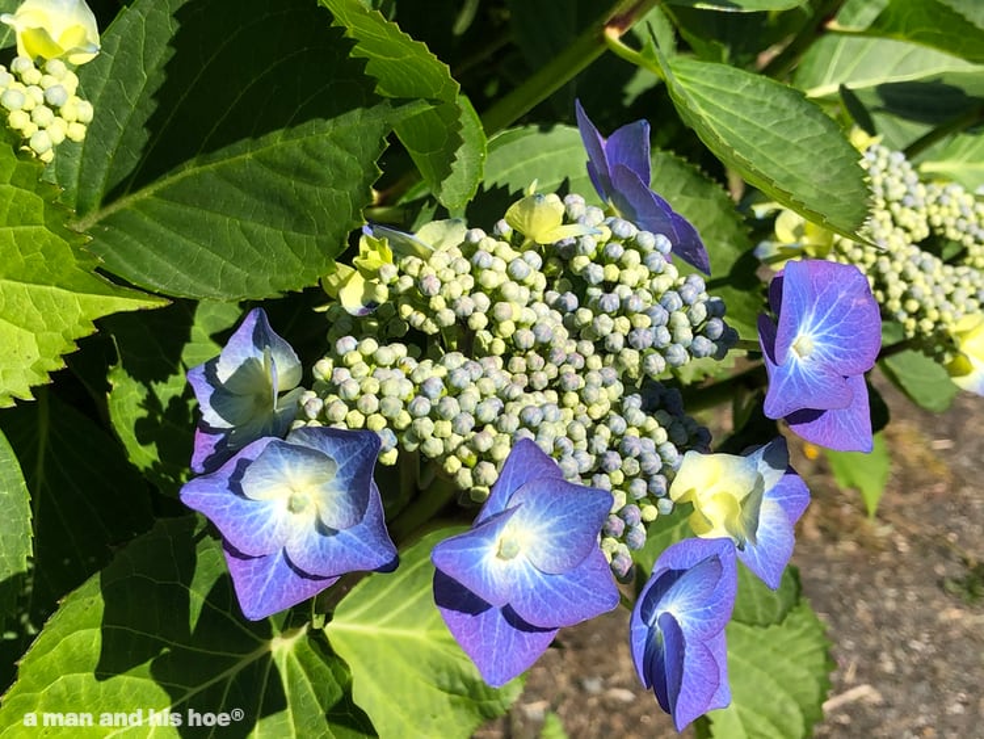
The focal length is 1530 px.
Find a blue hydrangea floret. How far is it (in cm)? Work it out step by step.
Location: (524, 565)
Edges: (482, 675), (560, 473)
Size in the image = sqrt((560 - 482)^2 + (675 - 473)^2) = 217 px
Real size: about 4.0 cm
Distance = focal length * real size / size in the image = 1530 * 4.0 / 217 = 28.2 cm
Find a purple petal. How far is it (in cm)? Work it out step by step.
Location: (490, 632)
Edges: (434, 588), (532, 664)
Size in the image = sqrt((532 - 434)^2 + (664 - 588)^2) = 124 px
Real size: about 2.3 cm
Distance = focal length * real size / size in the image = 1530 * 2.3 / 124 = 28.4 cm
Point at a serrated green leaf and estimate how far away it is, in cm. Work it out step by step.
Location: (772, 139)
Edges: (659, 58), (866, 213)
Size in the image = sqrt((866 - 659)^2 + (213 - 58)^2) = 259 px
Real size: about 5.9 cm
Distance = focal length * real size / size in the image = 1530 * 5.9 / 259 = 34.9 cm
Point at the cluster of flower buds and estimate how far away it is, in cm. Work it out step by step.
Location: (530, 356)
Edges: (329, 344), (719, 356)
Size in the image = sqrt((719 - 329)^2 + (356 - 344)^2) = 390 px
Real size: about 7.7 cm
Distance = focal length * real size / size in the image = 1530 * 7.7 / 390 = 30.2 cm
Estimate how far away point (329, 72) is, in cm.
32.2
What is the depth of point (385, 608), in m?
0.425
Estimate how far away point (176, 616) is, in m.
0.344
